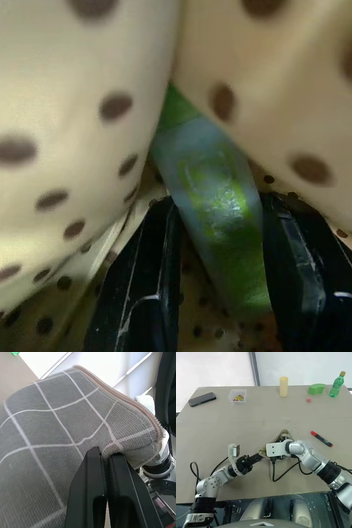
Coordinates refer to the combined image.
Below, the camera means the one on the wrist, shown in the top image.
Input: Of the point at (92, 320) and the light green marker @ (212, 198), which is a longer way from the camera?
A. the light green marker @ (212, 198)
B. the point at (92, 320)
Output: A.
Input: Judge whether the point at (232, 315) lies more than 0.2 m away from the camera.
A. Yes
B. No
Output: B.
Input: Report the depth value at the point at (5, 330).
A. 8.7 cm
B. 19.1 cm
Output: A.
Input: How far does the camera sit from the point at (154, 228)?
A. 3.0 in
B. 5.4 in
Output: A.
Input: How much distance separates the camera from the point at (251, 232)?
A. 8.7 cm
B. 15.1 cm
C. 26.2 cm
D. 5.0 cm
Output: A.
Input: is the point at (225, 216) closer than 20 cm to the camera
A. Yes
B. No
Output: A.
